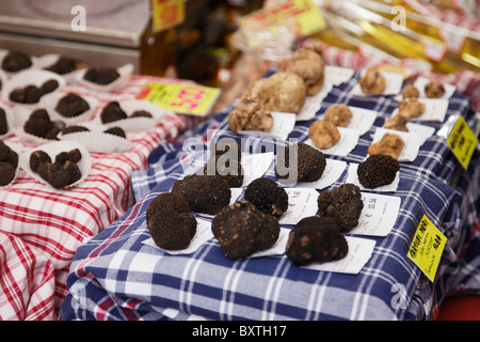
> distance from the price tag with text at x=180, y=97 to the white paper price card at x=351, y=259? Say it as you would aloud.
Forty-three centimetres
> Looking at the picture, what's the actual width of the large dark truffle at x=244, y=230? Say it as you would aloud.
Five centimetres
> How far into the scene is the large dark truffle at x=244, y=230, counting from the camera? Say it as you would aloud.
Sixty-four centimetres
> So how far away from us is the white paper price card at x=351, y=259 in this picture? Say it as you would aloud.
Sixty-five centimetres
